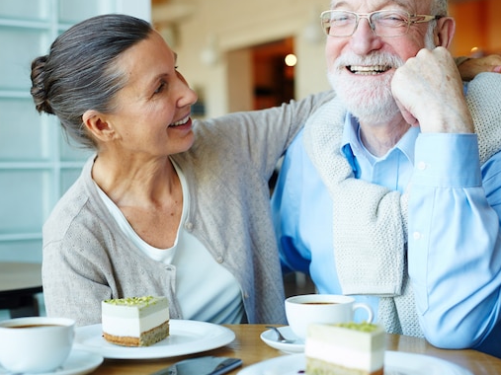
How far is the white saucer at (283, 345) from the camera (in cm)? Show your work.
Edge pixels: (262, 340), (303, 340)
True size across the line of sight ≈ 6.5 cm
Size in the image = 303 - 262 = 41 px
Focal length ≈ 770 px
Depth = focal length * true size / size in the image = 770 * 6.5 / 41 = 122.1 cm
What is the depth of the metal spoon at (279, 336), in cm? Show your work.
Edge pixels: (268, 327), (291, 344)
True size across the line of sight ≈ 4.5 cm
Size in the image = sqrt((291 - 268)^2 + (344 - 327)^2) = 29 px
Depth = focal length * true size / size in the image = 770 * 4.5 / 29 = 119.5 cm
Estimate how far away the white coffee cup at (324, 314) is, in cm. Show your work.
Edge pixels: (288, 325), (368, 305)
True size across the line of sight ≈ 12.2 cm
Size in the image = sqrt((368 - 288)^2 + (325 - 305)^2) = 82 px
Depth = focal length * true size / size in the image = 770 * 12.2 / 82 = 114.6 cm
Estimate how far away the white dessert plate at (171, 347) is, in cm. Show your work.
Edge pixels: (73, 344), (235, 336)
True size across the line of sight ≈ 25.7 cm
Size in the image = sqrt((235 - 73)^2 + (344 - 336)^2) = 162 px
Depth = focal length * true size / size in the image = 770 * 25.7 / 162 = 122.2 cm
